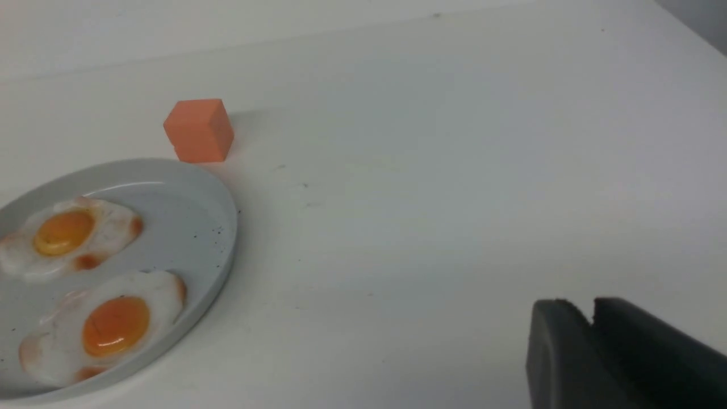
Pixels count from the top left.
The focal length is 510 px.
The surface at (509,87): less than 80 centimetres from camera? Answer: Yes.
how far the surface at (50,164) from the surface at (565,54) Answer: 43.7 centimetres.
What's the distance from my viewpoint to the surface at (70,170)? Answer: 40.4 centimetres.
